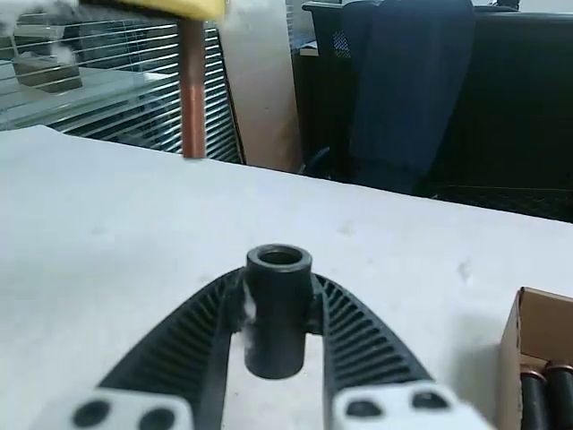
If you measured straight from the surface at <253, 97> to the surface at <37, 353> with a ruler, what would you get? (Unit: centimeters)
108.5 cm

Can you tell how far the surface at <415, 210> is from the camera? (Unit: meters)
0.443 m

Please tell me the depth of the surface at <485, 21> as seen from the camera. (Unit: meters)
0.435 m

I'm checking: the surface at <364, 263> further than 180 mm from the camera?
yes

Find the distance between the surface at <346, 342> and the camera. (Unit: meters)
0.099 m

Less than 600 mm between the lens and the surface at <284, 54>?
no

